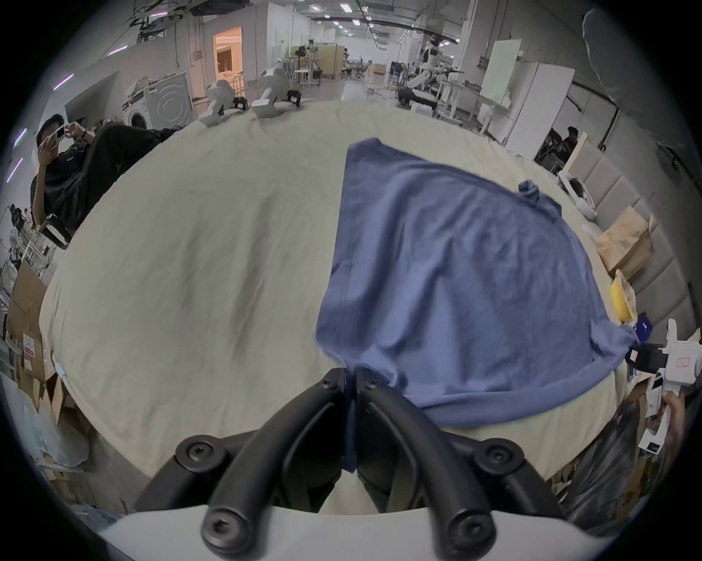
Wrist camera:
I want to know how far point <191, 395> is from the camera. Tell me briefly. In this image, the depth of point <191, 395> is roughly 12.9 centimeters.
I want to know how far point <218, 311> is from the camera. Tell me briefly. In this image, the depth of point <218, 311> is roughly 17.3 centimeters.
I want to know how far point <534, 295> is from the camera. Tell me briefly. In this image, the depth of point <534, 295> is roughly 22.8 centimeters.
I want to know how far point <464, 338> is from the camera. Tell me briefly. In this image, the depth of point <464, 338> is roughly 18.3 centimeters.
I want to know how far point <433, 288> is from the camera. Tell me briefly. In this image, the depth of point <433, 288> is roughly 21.0 centimeters.
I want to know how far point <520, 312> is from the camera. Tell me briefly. In this image, the depth of point <520, 312> is roughly 21.0 centimeters.
